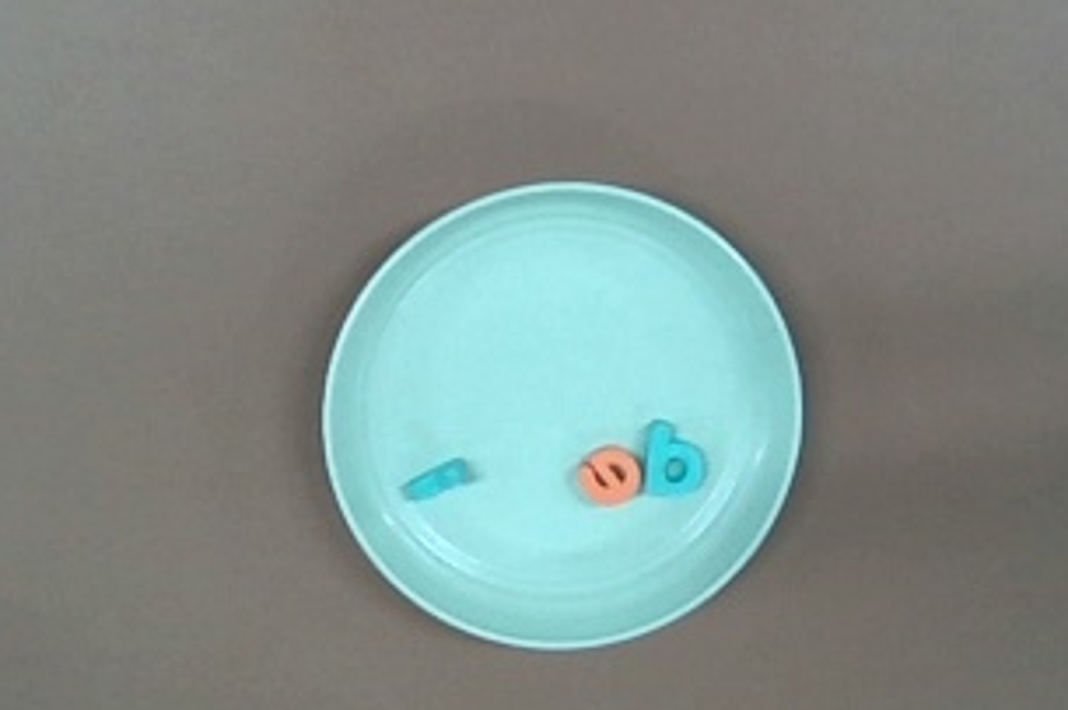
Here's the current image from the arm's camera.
Q: I'm about to grab the green plate. How wide is it (centimeters)? Don't use digits.
A: twenty centimetres
Q: I want to know how far the green plate is from the camera. [centimeters] Don't use digits.
A: fifty-eight centimetres
